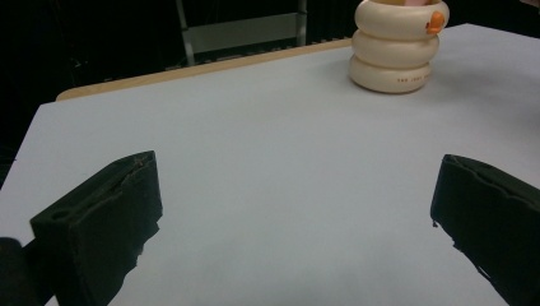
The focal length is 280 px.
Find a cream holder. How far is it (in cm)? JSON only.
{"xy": [396, 49], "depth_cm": 31.1}
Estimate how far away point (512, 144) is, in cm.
26.0
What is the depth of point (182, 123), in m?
0.31
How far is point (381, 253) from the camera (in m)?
0.18
